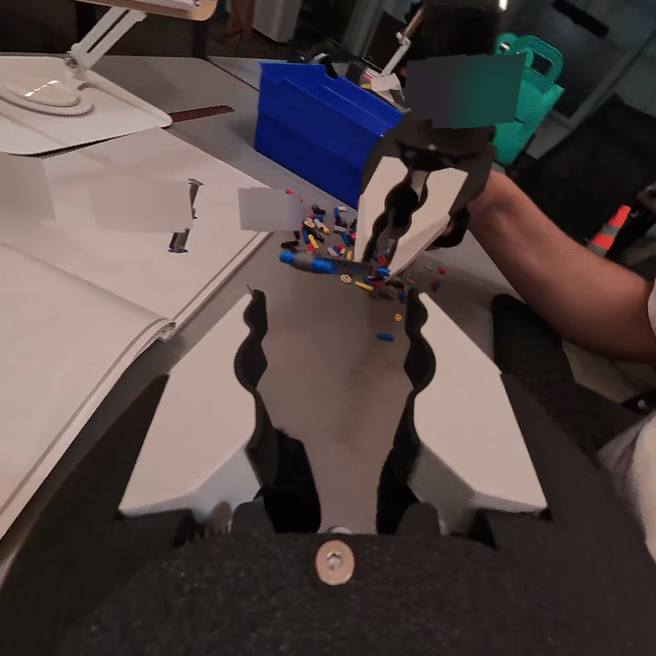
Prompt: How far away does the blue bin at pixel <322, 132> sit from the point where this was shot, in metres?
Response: roughly 0.437 metres

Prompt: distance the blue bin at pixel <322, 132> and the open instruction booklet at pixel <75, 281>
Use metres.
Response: roughly 0.348 metres

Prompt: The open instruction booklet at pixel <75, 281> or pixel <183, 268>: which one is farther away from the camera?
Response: pixel <183, 268>

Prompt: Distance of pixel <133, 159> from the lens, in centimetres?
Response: roughly 35.6 centimetres

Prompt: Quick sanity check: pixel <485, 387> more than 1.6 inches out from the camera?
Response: yes

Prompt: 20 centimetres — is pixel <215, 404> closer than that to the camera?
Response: yes

